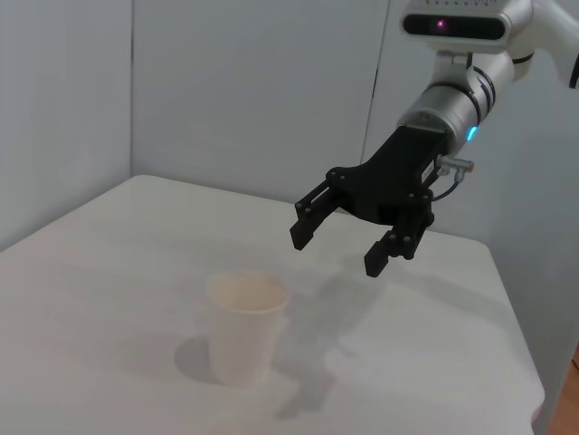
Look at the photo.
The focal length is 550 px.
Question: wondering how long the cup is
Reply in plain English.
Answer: I'd guess 99 mm.

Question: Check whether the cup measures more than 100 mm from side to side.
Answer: no

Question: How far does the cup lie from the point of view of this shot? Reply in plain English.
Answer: Close to 446 mm.

